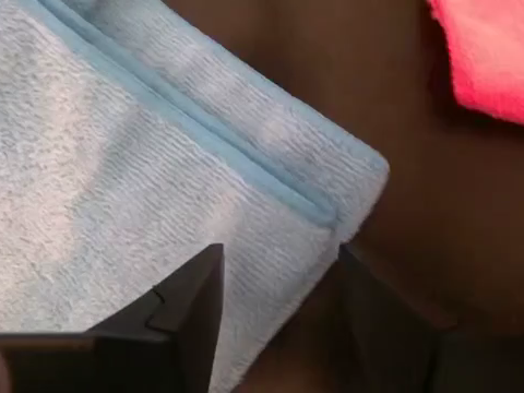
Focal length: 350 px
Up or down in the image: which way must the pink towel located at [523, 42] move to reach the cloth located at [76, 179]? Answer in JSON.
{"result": "down"}
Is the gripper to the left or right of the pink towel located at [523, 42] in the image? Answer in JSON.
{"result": "left"}
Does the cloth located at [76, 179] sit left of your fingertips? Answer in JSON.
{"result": true}
